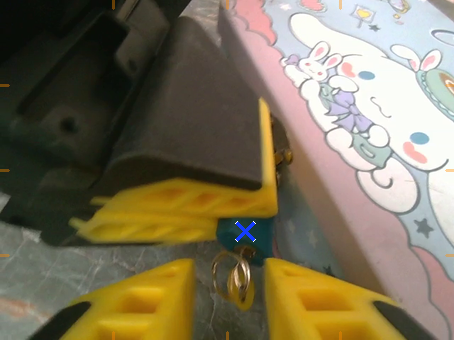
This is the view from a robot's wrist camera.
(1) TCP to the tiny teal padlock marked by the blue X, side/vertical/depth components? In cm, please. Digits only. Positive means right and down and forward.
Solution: 0.5, -1.4, 0.4
